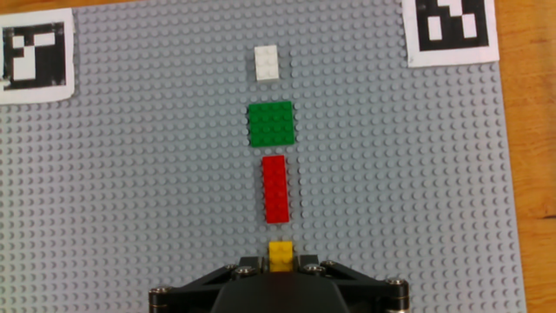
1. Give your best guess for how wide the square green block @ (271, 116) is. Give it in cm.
3.2 cm
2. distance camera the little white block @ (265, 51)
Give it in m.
0.283 m
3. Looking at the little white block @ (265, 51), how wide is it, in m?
0.016 m
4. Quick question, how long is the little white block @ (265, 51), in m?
0.024 m
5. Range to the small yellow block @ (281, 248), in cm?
27.6 cm
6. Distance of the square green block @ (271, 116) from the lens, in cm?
28.5 cm
